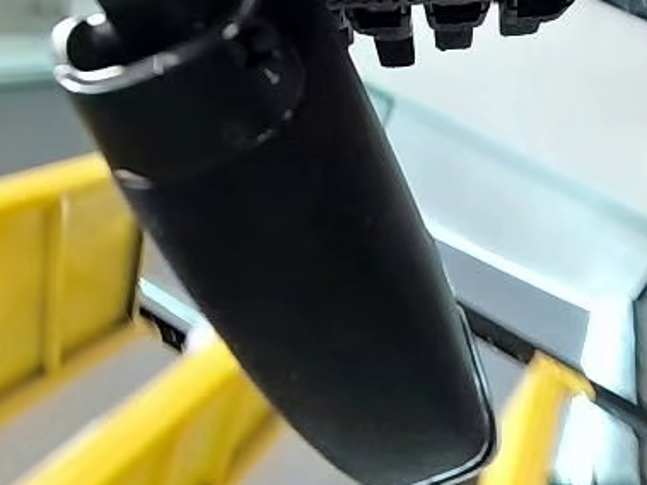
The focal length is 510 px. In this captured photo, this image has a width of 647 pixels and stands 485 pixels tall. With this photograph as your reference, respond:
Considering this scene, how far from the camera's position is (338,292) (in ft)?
0.228

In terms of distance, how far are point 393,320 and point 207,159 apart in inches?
1.34

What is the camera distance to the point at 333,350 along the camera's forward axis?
0.075 metres

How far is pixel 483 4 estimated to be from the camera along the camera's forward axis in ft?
0.307

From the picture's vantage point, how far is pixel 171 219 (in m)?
0.065

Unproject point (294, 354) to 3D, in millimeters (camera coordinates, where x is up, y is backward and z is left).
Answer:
(-15, -75, 4)

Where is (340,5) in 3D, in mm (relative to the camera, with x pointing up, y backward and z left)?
(38, -79, -2)

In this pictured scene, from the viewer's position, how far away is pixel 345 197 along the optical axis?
64mm

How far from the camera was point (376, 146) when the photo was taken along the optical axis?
0.218 feet

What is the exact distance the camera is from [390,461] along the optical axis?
9.2 cm

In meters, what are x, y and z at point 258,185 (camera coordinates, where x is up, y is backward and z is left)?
(0.007, -0.061, 0.007)

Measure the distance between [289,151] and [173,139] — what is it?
1.2 centimetres

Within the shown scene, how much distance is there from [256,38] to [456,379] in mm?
62

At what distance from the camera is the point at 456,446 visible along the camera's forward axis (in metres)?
0.091

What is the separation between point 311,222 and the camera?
0.064 m
